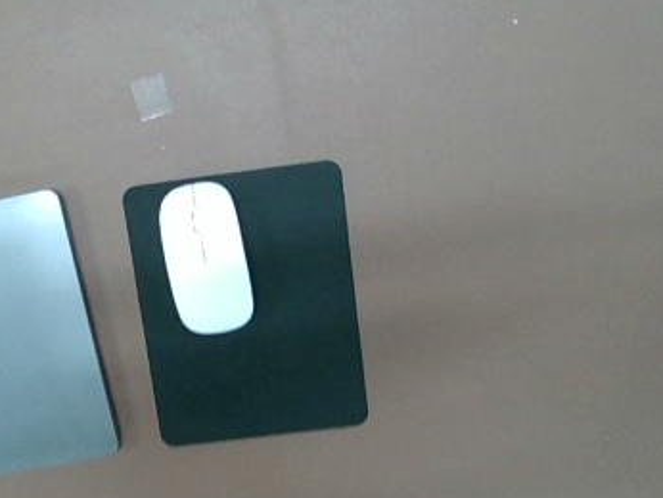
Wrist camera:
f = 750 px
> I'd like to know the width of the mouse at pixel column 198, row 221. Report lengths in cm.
5.8 centimetres wide.
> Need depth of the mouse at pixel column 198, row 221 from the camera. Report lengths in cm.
Around 54.4 centimetres.
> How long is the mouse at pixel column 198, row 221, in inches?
4.4 inches end to end.
